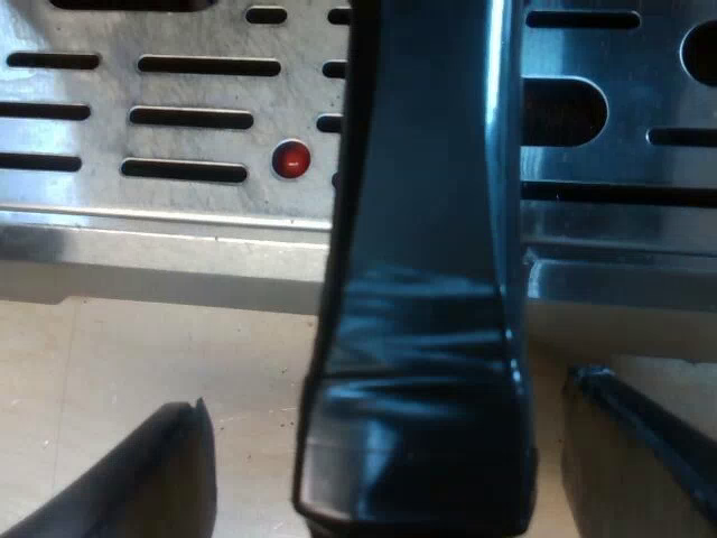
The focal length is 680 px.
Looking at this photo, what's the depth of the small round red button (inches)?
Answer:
Estimated at 7.5 inches.
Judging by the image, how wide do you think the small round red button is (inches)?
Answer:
Approximately 0.4 inches.
